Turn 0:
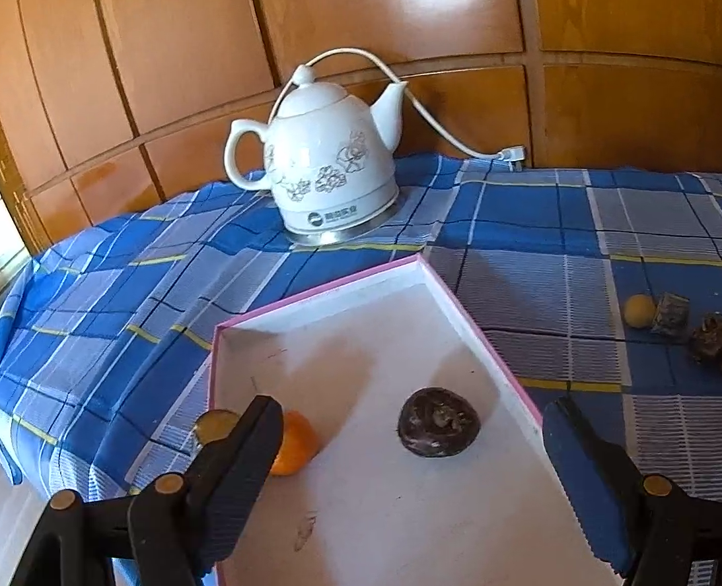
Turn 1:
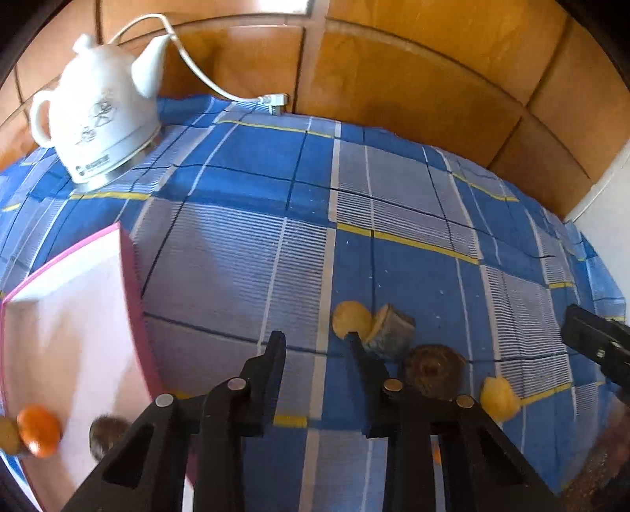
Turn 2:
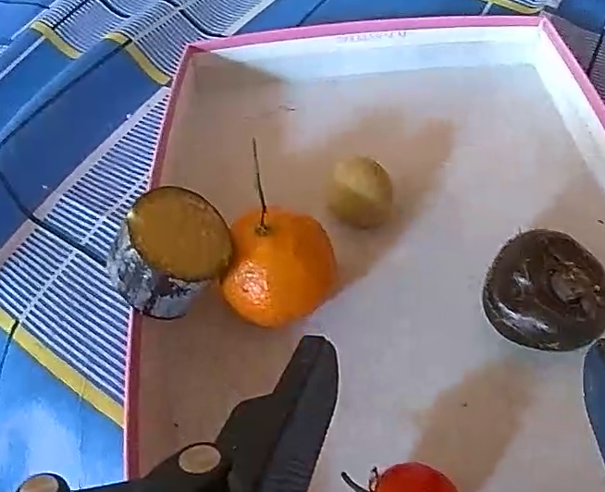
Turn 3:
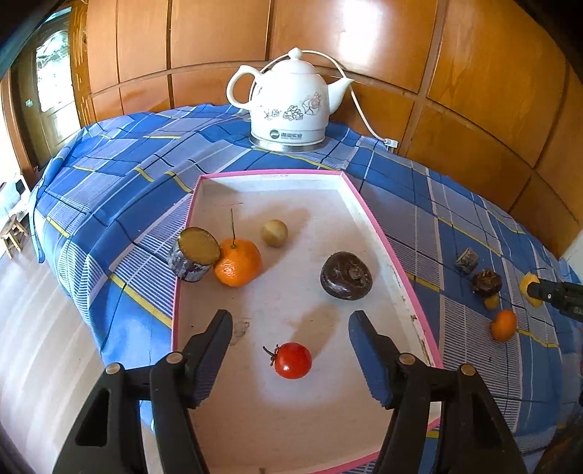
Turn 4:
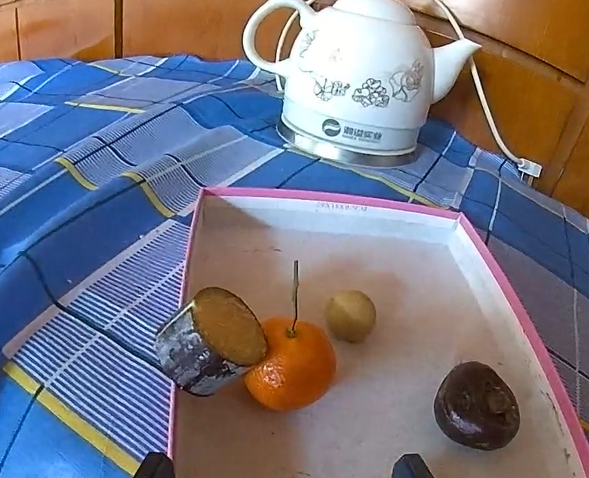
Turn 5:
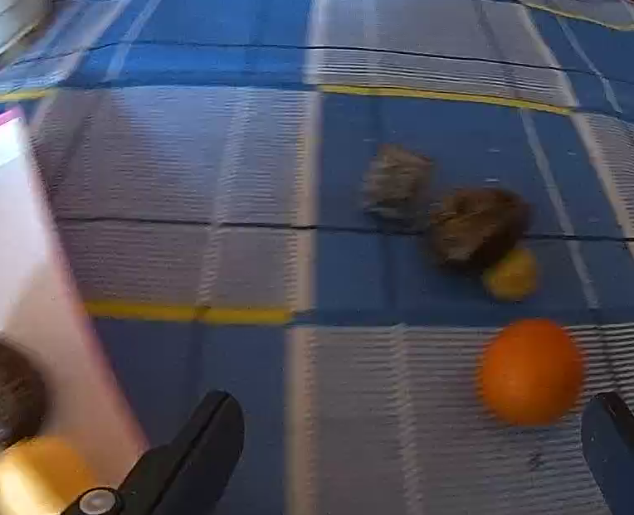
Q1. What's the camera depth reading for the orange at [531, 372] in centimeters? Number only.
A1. 15.8

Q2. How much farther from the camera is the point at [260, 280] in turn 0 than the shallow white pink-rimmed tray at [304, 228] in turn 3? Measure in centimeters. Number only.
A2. 19.4

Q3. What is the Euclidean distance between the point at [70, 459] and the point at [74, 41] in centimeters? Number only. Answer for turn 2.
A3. 27.0

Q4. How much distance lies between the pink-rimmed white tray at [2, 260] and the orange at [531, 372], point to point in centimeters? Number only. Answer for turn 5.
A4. 23.7

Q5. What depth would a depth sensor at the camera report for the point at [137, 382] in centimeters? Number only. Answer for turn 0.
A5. 31.0

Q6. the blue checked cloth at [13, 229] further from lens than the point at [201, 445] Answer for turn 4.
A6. Yes

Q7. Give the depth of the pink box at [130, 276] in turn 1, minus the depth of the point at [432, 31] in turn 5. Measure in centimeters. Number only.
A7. -21.2

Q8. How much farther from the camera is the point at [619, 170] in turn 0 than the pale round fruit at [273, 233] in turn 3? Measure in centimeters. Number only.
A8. 23.7

